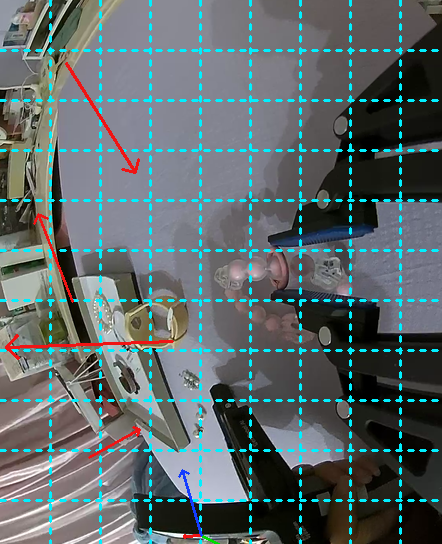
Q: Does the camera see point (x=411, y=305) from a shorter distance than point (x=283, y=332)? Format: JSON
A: {"answer": true}
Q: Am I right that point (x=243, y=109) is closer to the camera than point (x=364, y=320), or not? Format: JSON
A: {"answer": false}
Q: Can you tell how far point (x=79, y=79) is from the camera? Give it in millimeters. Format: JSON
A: {"answer_mm": 282}
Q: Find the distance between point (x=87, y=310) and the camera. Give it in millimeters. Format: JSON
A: {"answer_mm": 396}
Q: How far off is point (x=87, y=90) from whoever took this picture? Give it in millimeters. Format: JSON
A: {"answer_mm": 269}
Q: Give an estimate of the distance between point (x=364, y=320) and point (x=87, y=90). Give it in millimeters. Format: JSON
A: {"answer_mm": 451}
